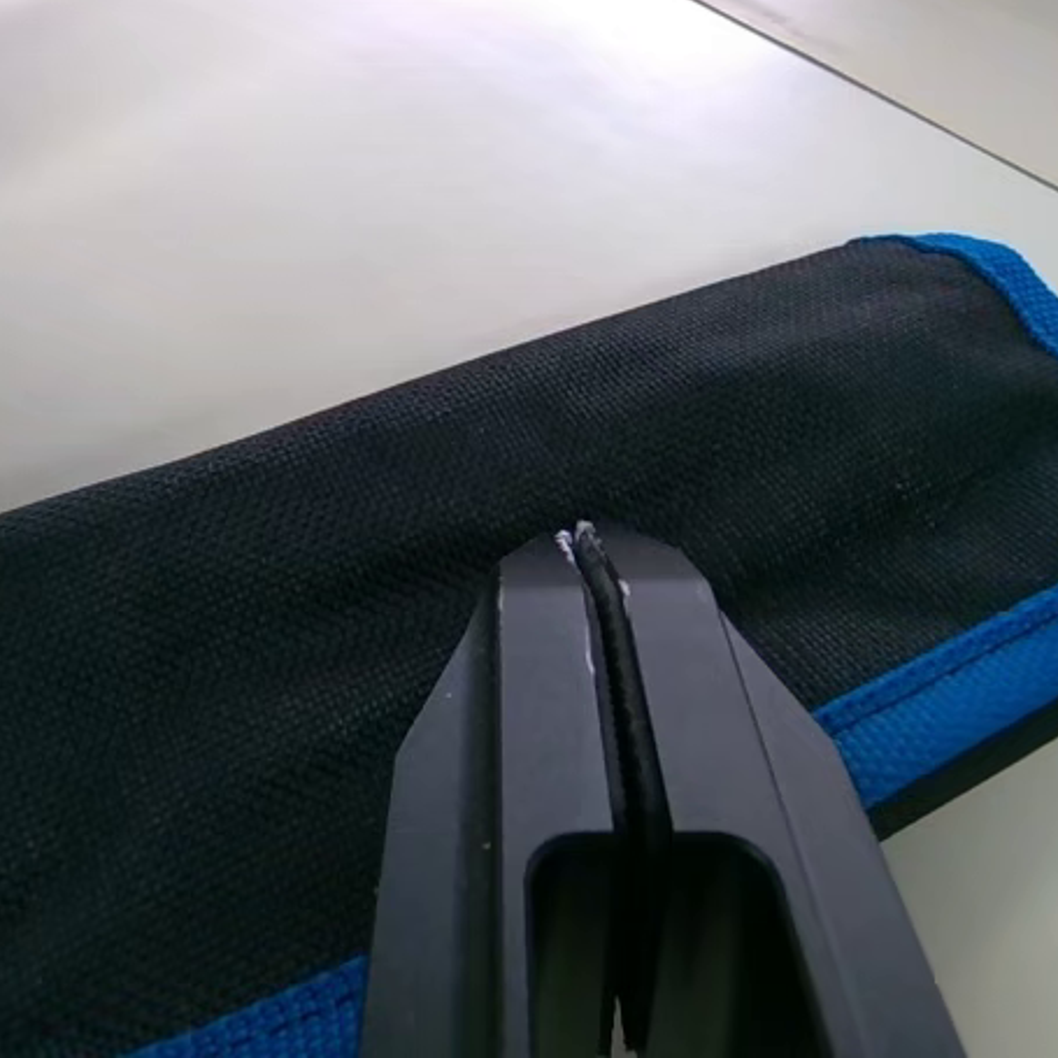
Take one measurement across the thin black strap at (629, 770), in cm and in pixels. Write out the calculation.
Actual size: about 3.3 cm
Edge pixels: (610, 564), (651, 1010)
Size in the image = sqrt((651 - 610)^2 + (1010 - 564)^2) = 448 px
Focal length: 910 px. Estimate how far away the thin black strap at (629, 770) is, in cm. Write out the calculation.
Distance = focal length * actual size / size in the image = 910 * 3.3 / 448 = 6.7 cm
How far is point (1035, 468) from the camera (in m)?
0.11
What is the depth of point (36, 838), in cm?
8.5
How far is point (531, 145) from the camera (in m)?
0.17
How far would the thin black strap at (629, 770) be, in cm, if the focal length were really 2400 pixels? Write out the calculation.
Distance = focal length * actual size / size in the image = 2400 * 3.3 / 448 = 17.7 cm
